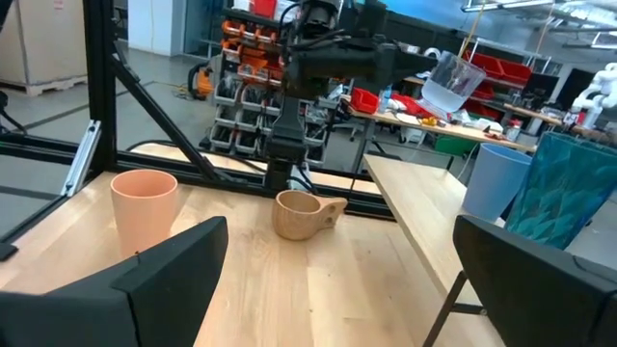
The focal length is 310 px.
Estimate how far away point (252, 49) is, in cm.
218.5
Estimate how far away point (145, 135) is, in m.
2.79
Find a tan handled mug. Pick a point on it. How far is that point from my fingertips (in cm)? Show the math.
Where the fingertips would meet: at (339, 228), depth ≈ 10.9 cm
Tan handled mug: at (307, 213), depth ≈ 54.6 cm
Forward = object depth - fingertip depth = 54.6 - 10.9 = 43.7 cm
Right of the fingertips ≈ -1.5 cm
Down from the fingertips ≈ 4.8 cm
Distance = sqrt(forward^2 + right^2 + down^2) = sqrt(43.7^2 + (-1.5)^2 + 4.8^2) = 44.0 cm
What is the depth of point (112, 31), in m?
0.55
